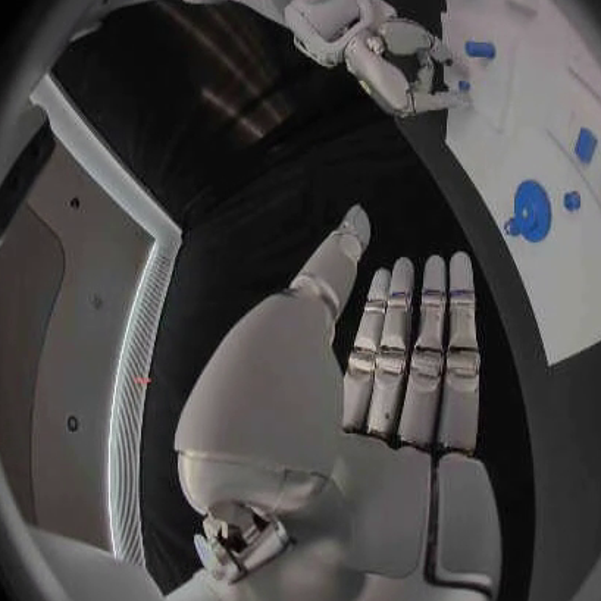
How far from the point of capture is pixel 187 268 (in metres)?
1.392

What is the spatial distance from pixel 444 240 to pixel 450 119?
1.593 ft

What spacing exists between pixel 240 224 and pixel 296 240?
0.479 metres

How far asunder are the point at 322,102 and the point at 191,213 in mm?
1248

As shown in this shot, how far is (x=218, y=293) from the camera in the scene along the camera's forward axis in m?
1.109

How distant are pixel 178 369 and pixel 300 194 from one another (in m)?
1.100

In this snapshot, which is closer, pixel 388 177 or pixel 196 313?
pixel 388 177

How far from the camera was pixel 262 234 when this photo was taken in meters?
1.087

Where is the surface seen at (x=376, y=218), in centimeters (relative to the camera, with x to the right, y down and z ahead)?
(32.0, -28.7, 79.0)

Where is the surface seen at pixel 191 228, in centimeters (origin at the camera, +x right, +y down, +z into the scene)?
(-95.1, -50.5, 158.2)

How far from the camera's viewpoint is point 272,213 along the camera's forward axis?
1108 mm

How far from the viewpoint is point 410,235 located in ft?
2.284

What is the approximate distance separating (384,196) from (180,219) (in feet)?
5.457

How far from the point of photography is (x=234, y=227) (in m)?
1.248

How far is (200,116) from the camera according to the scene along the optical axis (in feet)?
3.198

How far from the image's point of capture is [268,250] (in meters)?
1.022

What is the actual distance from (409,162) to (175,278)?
1699 mm

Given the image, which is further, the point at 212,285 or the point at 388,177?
the point at 212,285

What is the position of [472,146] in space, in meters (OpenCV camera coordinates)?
(0.265, -0.207, 0.207)

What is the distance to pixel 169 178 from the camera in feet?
4.170
